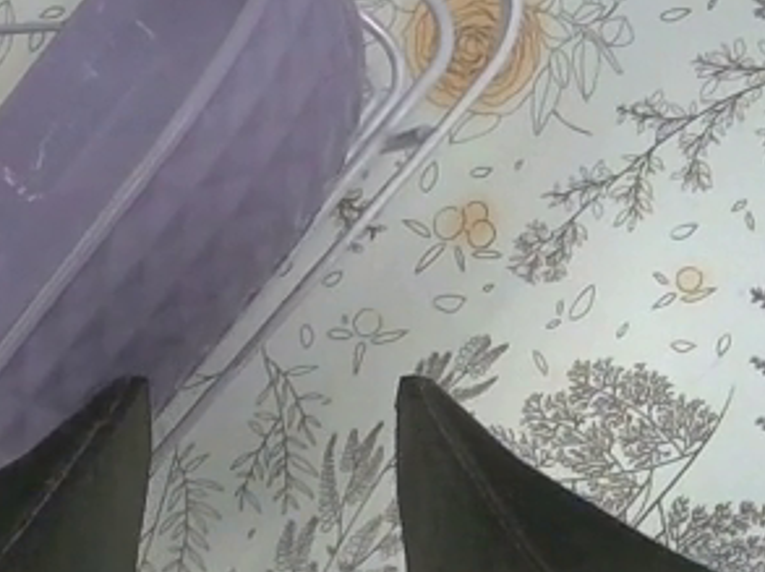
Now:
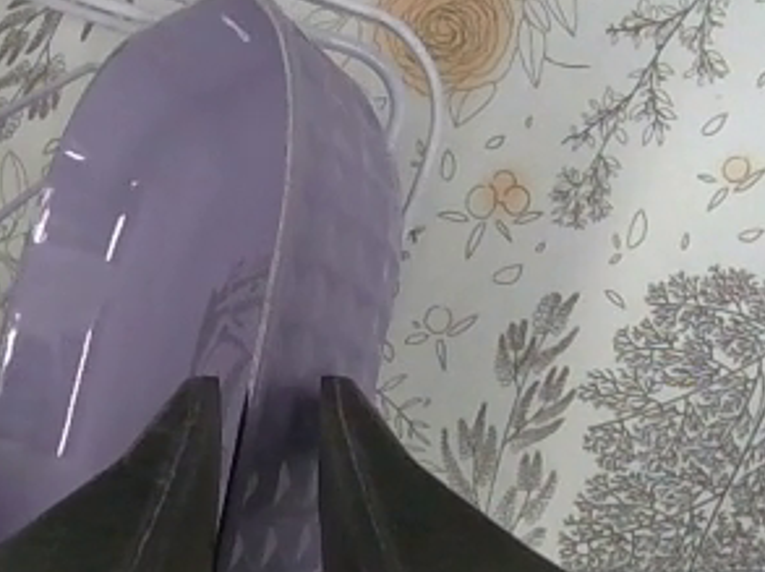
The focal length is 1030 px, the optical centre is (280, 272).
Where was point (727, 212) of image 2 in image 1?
[668, 317]
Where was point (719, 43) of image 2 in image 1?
[711, 158]
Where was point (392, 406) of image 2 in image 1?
[293, 393]
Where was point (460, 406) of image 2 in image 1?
[358, 416]
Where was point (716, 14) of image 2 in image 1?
[717, 131]
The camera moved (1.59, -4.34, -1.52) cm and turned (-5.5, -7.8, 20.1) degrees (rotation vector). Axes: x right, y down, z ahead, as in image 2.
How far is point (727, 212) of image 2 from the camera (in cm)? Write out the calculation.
In image 1: (668, 317)
Lens distortion: small
Corrected for the turn = (668, 317) rotated by (5.5, 7.8, -20.1) degrees = (812, 48)
Parallax in y = 48 - 212 = -164 px
Pixels from centre = 48 - 272 = -224 px
Depth = (focal length * move down - pixels from centre * move ahead) / parallax = (1030 * (-4.34) - (-224) * (-1.52)) / (-164) = (-4470.2 - 340.48) / (-164) = -4810.68 / (-164) = 29.3 cm
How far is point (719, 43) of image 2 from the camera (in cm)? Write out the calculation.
In image 1: (711, 158)
Lens distortion: small
Corrected for the turn = (711, 158) rotated by (5.5, 7.8, -20.1) degrees = (805, -134)
Parallax in y = -134 - 43 = -177 px
Pixels from centre = -134 - 272 = -406 px
Depth = (focal length * move down - pixels from centre * move ahead) / parallax = (1030 * (-4.34) - (-406) * (-1.52)) / (-177) = (-4470.2 - 617.12) / (-177) = -5087.32 / (-177) = 28.7 cm
